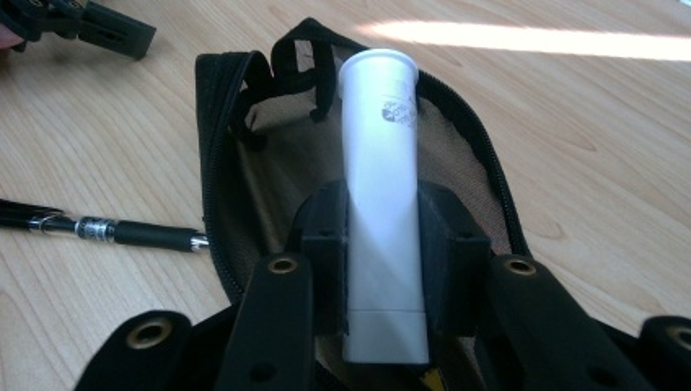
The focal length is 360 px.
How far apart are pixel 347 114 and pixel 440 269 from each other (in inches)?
2.48

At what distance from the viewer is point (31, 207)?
0.18 m

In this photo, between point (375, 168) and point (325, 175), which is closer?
point (375, 168)

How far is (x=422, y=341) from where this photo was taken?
0.292 feet

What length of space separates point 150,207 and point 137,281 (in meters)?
0.04

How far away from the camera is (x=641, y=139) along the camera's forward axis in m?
0.21

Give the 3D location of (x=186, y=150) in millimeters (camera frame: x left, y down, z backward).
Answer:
(92, -26, -204)

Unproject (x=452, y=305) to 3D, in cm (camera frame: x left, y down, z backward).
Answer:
(-2.4, 2.4, -7.8)

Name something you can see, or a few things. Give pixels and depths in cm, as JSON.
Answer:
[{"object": "pen", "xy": [114, 230], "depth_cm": 16.9}, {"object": "white tube", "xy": [380, 163], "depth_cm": 10.2}]

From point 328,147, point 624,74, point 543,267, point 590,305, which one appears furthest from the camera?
point 624,74

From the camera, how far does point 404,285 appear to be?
91mm

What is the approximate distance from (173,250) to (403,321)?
0.416 ft

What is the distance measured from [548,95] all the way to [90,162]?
0.28 m

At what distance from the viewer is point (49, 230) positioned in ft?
0.56

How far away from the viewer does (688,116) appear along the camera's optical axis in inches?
8.58

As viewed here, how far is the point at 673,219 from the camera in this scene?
0.18 m

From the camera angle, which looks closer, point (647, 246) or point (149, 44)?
point (647, 246)

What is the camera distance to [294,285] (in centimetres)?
6.6
